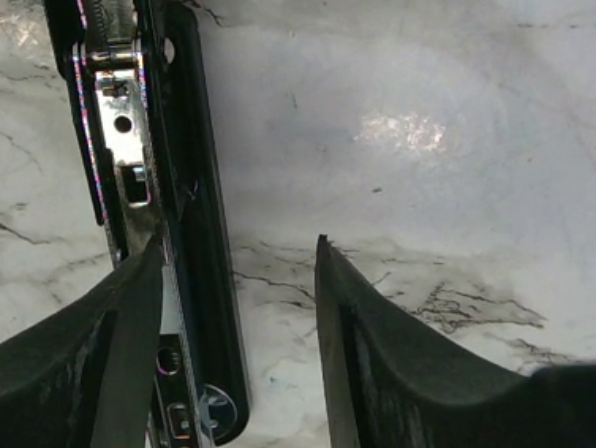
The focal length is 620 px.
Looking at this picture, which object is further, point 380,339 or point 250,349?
point 250,349

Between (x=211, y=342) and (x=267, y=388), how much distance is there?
45 mm

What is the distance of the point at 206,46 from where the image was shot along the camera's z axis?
15.7cm

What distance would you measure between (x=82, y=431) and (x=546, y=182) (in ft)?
0.471

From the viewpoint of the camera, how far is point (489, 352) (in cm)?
21.3

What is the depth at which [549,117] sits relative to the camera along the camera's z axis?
6.67 inches

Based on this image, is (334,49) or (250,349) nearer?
(334,49)

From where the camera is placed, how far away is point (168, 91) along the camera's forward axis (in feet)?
0.469

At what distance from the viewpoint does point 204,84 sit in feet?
0.528

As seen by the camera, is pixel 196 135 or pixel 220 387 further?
pixel 220 387

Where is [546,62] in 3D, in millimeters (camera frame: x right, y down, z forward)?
(64, -42, 161)

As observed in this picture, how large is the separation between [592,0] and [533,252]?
75 mm

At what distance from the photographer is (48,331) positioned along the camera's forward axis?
0.306 ft

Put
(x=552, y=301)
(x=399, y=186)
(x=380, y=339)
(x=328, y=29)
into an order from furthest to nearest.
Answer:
(x=552, y=301)
(x=399, y=186)
(x=328, y=29)
(x=380, y=339)

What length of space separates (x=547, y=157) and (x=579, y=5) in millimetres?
42

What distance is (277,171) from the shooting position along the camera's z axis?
0.577 feet

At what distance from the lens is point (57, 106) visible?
16.4 centimetres

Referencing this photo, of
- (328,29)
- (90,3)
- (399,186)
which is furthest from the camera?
(399,186)

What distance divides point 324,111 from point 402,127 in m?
0.022

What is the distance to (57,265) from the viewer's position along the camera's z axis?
191mm

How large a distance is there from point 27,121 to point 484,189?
13.0 cm

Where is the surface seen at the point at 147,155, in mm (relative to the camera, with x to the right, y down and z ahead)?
(-35, -16, 141)

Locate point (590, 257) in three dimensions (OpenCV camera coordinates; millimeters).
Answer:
(88, 10, 194)
